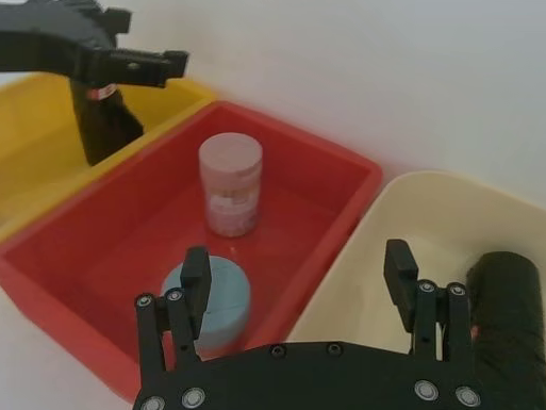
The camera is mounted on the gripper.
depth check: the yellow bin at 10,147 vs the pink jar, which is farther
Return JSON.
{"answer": "yellow bin"}

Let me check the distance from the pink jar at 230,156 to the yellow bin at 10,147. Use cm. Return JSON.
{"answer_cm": 25.2}

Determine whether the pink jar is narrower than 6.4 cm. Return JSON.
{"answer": true}

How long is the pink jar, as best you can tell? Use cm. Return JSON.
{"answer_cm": 8.9}

